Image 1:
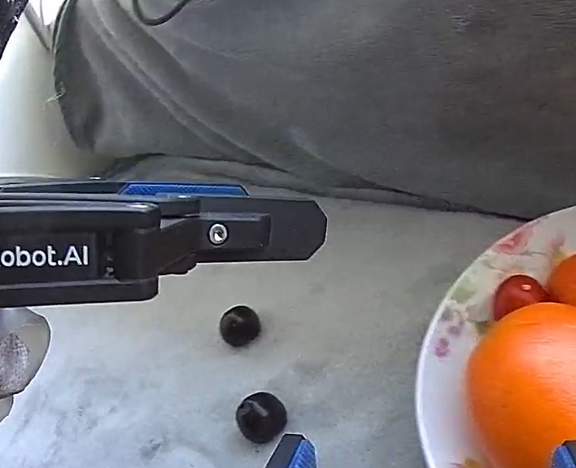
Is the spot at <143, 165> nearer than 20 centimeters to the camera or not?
Nope.
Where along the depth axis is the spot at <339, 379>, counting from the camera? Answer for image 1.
23.6 centimeters.
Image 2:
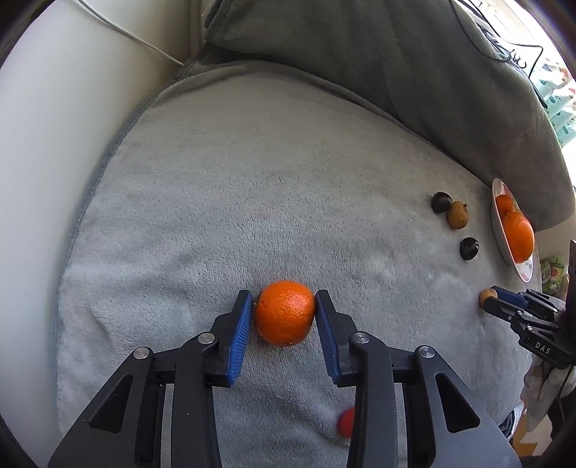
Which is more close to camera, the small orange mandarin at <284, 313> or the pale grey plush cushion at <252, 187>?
The small orange mandarin.
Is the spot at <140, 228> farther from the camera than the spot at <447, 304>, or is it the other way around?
The spot at <447, 304>.
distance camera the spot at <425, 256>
17.0 centimeters.
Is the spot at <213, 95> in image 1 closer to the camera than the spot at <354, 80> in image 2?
Nope.
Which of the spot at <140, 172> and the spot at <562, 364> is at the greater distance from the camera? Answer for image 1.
The spot at <140, 172>.
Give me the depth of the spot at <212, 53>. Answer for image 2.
18.0 centimeters.
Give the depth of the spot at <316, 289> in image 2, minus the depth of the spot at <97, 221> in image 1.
4.5 centimeters.
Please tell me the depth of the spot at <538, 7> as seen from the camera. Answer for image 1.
16.0 centimeters.
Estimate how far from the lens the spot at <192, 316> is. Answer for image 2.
11.7 centimeters.
